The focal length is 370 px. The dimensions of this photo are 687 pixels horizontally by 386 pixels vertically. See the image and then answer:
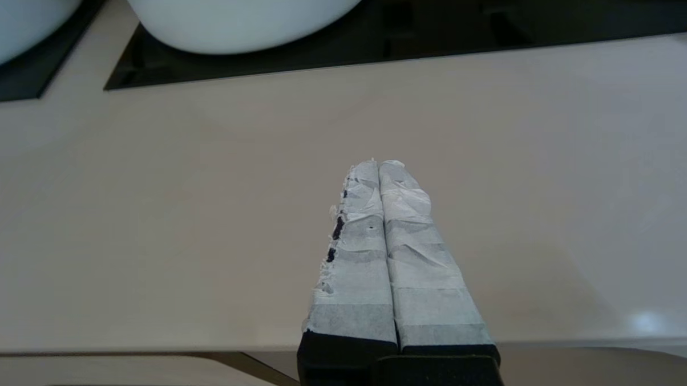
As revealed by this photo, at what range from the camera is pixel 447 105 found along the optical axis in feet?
1.105

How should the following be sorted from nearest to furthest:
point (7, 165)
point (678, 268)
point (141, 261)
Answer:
point (678, 268)
point (141, 261)
point (7, 165)

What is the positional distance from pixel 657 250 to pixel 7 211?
514 millimetres

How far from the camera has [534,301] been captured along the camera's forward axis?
22.7cm

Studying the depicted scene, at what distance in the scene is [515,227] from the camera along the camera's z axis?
258 millimetres

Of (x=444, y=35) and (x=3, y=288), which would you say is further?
(x=444, y=35)

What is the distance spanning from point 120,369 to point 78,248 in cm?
10.9

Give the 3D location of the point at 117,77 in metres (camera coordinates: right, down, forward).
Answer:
(-0.261, -0.134, 0.430)

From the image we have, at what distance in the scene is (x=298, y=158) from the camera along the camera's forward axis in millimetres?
324

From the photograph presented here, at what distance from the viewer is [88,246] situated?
299 millimetres

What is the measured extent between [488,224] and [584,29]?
25.4 centimetres

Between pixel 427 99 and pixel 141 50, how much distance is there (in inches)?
14.09

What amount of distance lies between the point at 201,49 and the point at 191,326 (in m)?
0.306

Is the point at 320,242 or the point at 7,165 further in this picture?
the point at 7,165

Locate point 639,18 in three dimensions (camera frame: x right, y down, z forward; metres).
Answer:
(0.294, -0.173, 0.363)

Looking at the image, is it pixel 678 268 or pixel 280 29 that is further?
pixel 280 29

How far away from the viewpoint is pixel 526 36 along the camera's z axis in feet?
1.224

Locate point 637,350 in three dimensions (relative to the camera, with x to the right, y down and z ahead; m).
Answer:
(0.165, 0.088, 0.203)

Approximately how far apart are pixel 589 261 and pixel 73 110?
0.508 meters

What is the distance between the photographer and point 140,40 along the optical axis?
0.475 m

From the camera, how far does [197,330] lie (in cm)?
24.5

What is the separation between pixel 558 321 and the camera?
0.218 metres

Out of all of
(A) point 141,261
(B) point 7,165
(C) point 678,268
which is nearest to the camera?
(C) point 678,268
